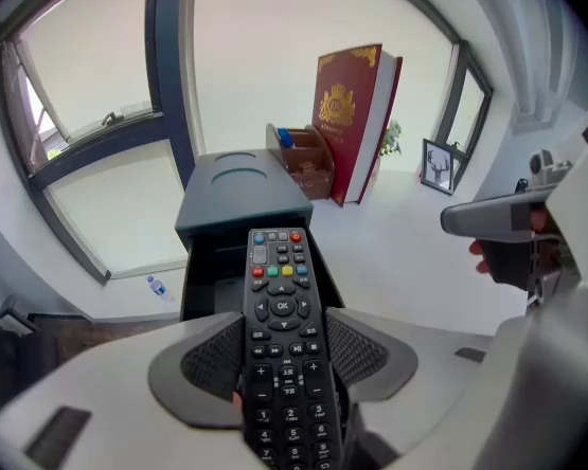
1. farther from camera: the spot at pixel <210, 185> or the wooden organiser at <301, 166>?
wooden organiser at <301, 166>
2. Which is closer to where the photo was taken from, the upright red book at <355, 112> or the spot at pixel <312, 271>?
spot at pixel <312, 271>
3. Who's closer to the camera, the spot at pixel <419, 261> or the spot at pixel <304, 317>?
spot at pixel <304, 317>
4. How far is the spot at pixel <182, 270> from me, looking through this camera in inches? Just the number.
32.4
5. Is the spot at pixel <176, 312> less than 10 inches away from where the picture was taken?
no
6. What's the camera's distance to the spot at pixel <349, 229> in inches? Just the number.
10.2
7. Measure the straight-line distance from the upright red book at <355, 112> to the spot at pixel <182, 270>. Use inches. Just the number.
41.8
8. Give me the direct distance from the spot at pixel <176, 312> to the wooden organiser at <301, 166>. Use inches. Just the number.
36.0
